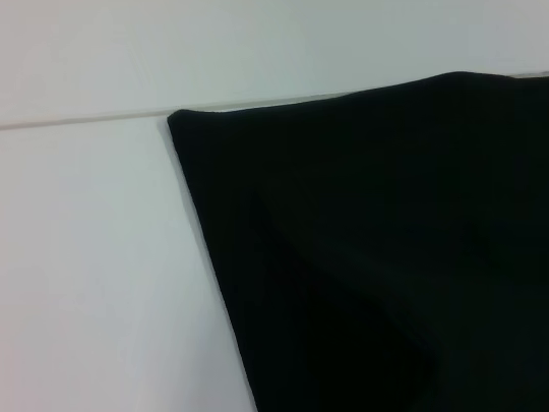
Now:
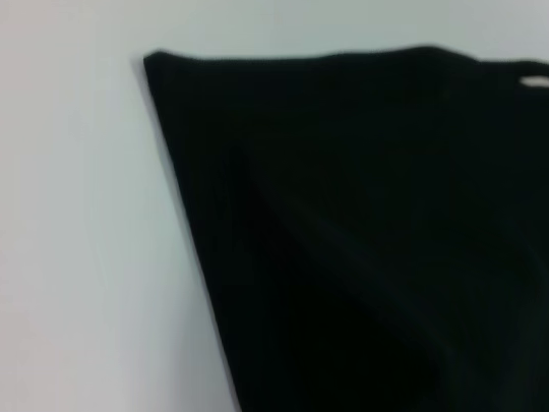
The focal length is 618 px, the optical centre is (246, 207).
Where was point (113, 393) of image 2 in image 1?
out of view
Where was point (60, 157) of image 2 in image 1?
[125, 373]
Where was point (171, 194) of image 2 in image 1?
[248, 404]
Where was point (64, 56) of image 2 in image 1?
[130, 248]
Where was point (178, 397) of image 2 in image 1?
out of view
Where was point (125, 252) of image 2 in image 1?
out of view
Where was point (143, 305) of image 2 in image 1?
out of view
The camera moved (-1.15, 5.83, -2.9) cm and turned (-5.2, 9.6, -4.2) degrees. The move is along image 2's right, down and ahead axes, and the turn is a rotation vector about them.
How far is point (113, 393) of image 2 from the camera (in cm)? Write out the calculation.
Same point in image 1: out of view, so can't triangulate
Depth by eye ≈ 21.8 cm
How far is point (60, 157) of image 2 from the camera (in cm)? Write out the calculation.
Same point in image 1: (125, 373)
Lens distortion: small
Corrected for the turn = (125, 373) rotated by (5.2, -9.6, 4.2) degrees = (6, 307)
Disparity in y = 307 − 157 = 150 px
Pixels from centre = 307 − 207 = 100 px
Depth = (focal length × move down − pixels from centre × move ahead) / disparity = (618 × 5.83 − 100 × (-2.9)) / 150 = (3602.94 − (-290)) / 150 = 3892.94 / 150 = 26.0 cm
